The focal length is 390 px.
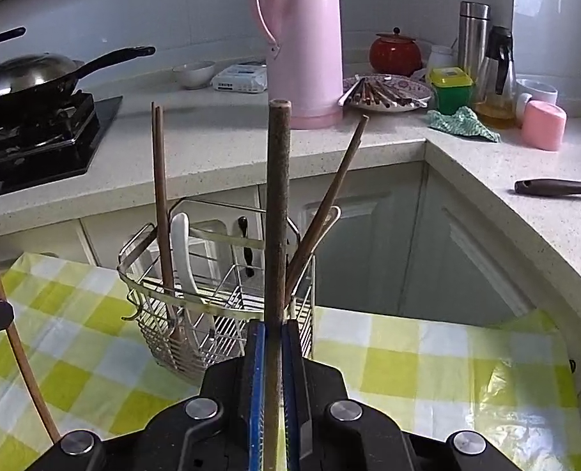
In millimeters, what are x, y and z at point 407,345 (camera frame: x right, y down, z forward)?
(129, 121, 409)

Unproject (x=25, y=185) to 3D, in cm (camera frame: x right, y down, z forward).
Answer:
(-44.7, -8.6, 55.6)

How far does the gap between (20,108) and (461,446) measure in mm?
827

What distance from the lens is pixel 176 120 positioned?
29.04 inches

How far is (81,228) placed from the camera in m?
0.581

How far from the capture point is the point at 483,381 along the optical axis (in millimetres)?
361

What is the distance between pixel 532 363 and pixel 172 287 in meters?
0.397

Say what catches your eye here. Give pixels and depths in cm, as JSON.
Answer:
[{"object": "gas stove", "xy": [39, 138], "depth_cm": 67.0}, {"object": "pink thermos", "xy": [305, 26], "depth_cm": 55.1}, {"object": "wok", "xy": [27, 87], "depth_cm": 58.8}, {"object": "stone counter", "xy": [557, 224], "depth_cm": 40.4}]

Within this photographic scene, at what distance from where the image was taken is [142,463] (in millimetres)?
61

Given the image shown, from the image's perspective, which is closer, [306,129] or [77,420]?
[77,420]

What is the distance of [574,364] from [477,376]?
14.6 cm

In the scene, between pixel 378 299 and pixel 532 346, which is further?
pixel 378 299

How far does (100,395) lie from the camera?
1.187 ft

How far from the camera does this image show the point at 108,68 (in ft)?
3.108

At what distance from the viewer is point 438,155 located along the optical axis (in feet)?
1.917

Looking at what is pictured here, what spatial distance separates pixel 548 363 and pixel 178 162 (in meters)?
0.576

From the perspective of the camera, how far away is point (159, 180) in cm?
34.3

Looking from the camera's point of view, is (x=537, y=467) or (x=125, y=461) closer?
(x=125, y=461)
